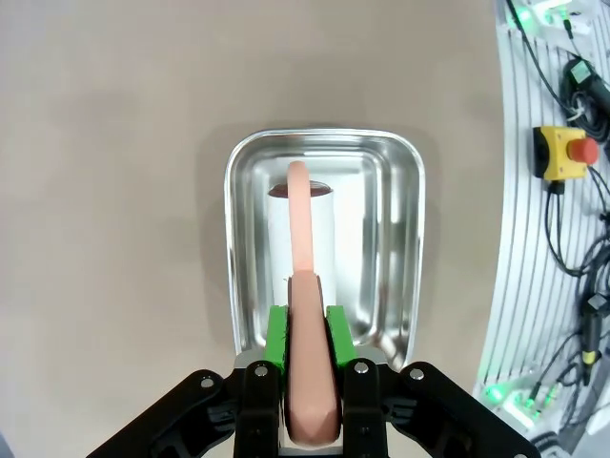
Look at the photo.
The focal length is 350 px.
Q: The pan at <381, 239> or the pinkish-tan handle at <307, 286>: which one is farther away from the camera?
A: pan
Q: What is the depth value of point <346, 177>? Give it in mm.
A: 265
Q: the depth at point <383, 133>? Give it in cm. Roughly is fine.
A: 21
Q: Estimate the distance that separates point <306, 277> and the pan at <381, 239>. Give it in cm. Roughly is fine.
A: 13
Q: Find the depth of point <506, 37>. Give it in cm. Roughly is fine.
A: 41
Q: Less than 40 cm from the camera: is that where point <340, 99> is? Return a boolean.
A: True
